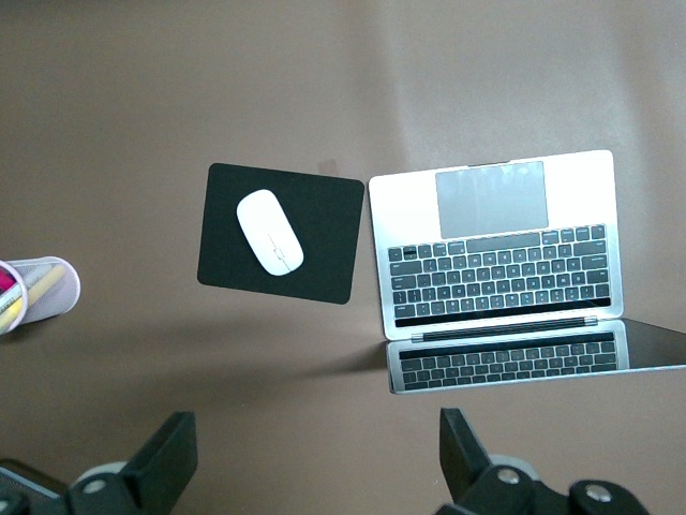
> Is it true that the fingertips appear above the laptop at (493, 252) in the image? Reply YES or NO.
NO
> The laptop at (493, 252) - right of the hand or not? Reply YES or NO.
YES
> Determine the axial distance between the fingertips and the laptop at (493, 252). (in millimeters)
365
